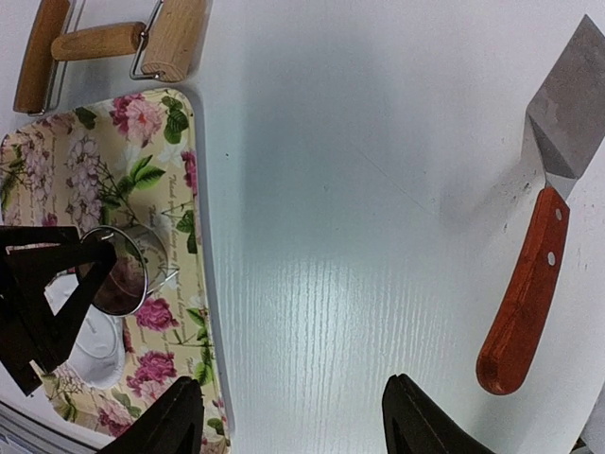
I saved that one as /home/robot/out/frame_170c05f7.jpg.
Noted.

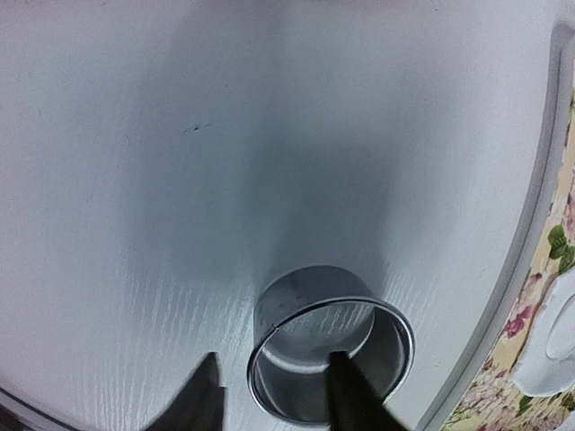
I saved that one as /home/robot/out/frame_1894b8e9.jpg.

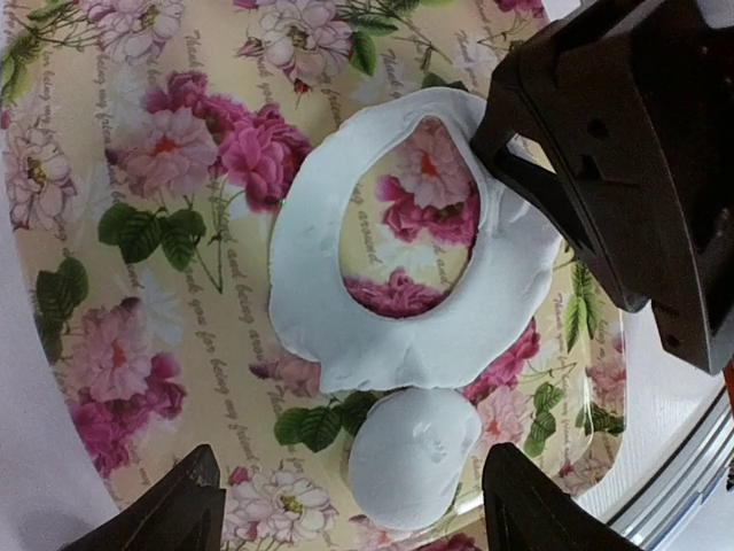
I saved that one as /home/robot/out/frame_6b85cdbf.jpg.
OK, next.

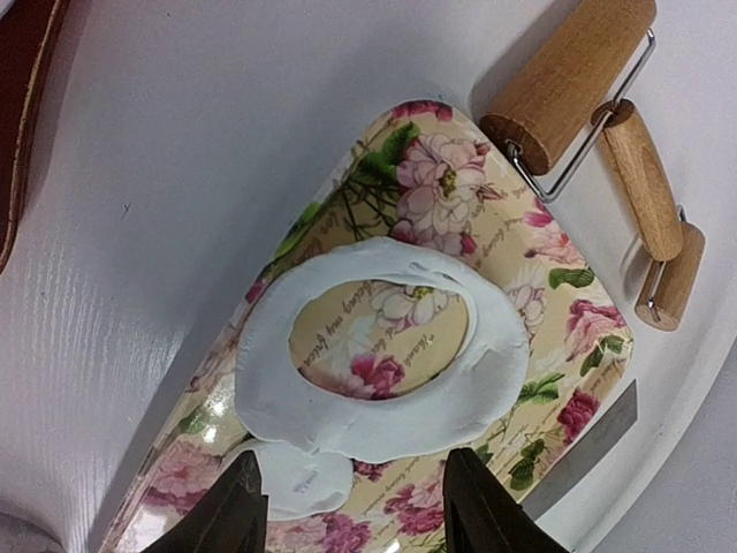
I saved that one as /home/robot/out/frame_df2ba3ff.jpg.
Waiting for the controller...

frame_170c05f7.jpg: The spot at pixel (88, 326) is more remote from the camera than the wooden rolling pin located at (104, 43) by 0.051 metres.
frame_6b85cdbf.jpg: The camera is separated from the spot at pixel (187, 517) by 0.071 metres.
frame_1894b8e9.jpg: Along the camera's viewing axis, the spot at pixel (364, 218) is 0.120 metres out.
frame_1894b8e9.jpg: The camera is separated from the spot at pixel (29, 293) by 0.120 metres.
